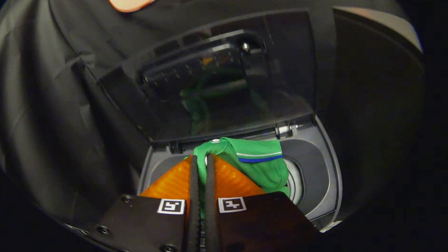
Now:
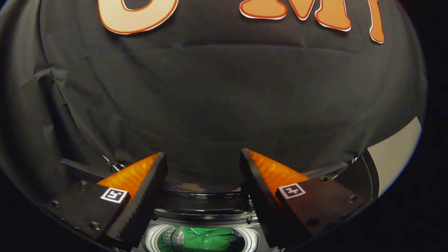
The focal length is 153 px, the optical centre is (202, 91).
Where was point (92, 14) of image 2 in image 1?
[104, 5]
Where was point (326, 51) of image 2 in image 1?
out of view
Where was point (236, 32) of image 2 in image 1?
out of view
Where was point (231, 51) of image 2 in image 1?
out of view
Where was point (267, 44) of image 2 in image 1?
out of view
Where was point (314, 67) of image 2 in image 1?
out of view
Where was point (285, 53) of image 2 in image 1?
out of view
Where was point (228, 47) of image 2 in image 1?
out of view
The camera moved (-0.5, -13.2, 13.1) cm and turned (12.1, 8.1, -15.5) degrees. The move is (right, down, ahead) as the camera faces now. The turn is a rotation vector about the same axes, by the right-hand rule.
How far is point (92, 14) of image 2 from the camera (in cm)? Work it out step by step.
Match in image 1: (104, 5)
Lens distortion: too large to triangulate
Depth by eye ≈ 34.4 cm
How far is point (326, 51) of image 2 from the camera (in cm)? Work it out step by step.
Match in image 1: out of view, so can't triangulate
Depth by eye ≈ 31.2 cm
